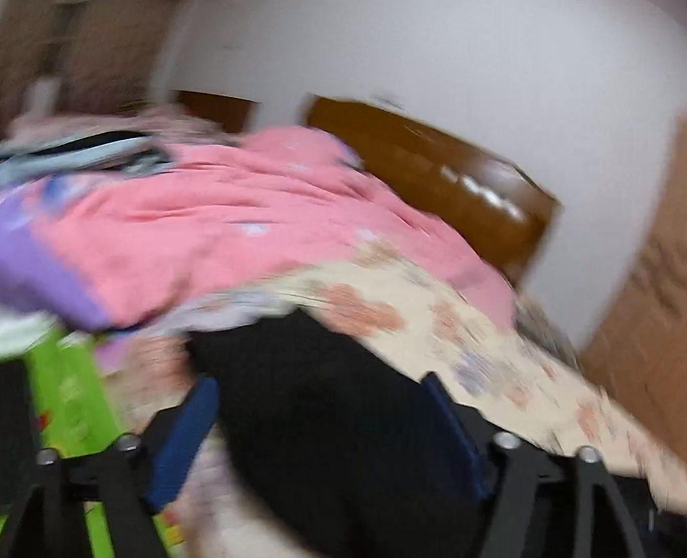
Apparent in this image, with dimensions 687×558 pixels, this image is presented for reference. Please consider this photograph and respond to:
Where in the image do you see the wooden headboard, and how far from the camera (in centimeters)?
(447, 191), 166.2 centimeters

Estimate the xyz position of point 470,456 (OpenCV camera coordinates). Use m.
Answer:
(0.033, 0.044, 0.066)

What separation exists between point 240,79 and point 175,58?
1.46 meters

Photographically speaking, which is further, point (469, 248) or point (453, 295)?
point (469, 248)

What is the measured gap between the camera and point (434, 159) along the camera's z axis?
1.70m

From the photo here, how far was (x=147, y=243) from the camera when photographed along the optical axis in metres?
0.38

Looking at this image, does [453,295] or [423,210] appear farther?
[423,210]

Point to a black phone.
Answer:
(5, 431)

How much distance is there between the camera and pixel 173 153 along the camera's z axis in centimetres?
64.1

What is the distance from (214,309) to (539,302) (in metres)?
1.92

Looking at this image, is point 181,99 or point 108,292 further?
point 181,99

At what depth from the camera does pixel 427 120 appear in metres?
1.77

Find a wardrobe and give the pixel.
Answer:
(667, 308)

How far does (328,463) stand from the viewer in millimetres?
151

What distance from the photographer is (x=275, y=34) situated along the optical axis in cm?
212.7

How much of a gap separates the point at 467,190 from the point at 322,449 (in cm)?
173.2

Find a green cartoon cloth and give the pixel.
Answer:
[69,405]

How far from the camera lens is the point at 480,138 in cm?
164.0

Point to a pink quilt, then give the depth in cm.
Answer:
(243, 231), 57.4 cm

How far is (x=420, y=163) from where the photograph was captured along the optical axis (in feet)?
5.65

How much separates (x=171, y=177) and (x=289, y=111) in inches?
76.98

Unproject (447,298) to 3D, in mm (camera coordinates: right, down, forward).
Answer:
(203, 36, 591)
